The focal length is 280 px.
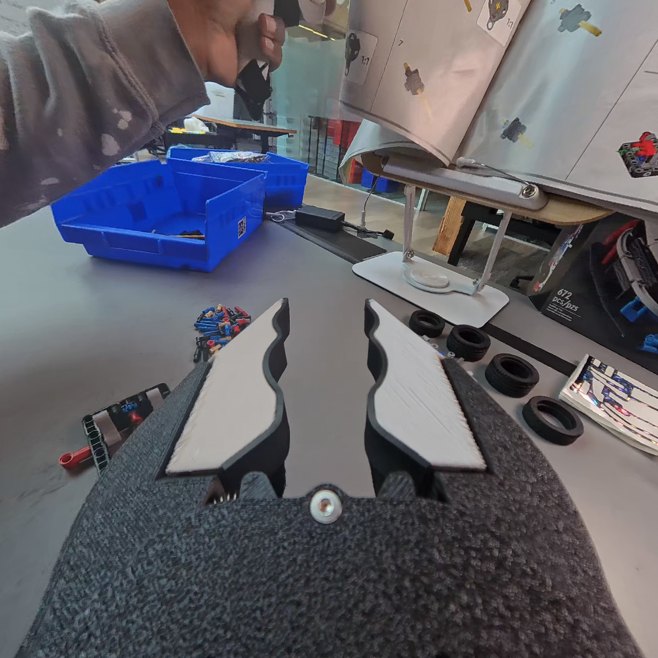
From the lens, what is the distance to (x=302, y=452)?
0.678 ft

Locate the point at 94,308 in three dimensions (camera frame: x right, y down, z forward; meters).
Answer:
(-0.268, -0.023, 0.316)

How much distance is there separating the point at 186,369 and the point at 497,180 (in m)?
0.373

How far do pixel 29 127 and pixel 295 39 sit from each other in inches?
261.32

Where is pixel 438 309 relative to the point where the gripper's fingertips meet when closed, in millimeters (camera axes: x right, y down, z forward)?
(156, -13, 239)

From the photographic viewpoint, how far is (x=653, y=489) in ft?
0.699

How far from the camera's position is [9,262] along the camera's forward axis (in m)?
0.375

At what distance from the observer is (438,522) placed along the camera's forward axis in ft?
0.163

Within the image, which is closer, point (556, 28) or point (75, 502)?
point (75, 502)

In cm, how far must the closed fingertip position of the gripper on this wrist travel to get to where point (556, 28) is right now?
37.7

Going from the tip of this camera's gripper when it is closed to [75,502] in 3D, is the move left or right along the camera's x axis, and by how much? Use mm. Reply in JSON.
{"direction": "left", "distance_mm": 153}

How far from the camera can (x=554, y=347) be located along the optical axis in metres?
0.355

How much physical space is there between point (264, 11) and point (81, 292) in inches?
13.91

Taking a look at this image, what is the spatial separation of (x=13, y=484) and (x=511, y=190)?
467mm

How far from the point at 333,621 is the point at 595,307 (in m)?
0.486

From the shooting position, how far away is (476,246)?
2897mm

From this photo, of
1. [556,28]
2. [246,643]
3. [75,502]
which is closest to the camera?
[246,643]

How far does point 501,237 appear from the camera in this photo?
0.361 metres

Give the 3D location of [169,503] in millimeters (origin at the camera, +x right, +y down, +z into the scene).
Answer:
(-32, 35, 56)

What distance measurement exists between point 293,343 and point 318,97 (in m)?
5.930

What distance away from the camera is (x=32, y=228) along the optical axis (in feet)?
1.530

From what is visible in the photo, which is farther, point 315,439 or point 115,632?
point 315,439

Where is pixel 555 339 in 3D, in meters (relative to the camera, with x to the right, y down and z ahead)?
(0.304, 0.014, 0.371)

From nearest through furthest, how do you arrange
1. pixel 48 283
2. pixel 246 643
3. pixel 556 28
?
pixel 246 643, pixel 556 28, pixel 48 283

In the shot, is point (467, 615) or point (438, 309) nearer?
point (467, 615)

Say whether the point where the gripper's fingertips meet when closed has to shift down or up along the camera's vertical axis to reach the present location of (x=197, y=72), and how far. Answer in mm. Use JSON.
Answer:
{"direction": "up", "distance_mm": 208}

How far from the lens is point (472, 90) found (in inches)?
11.92
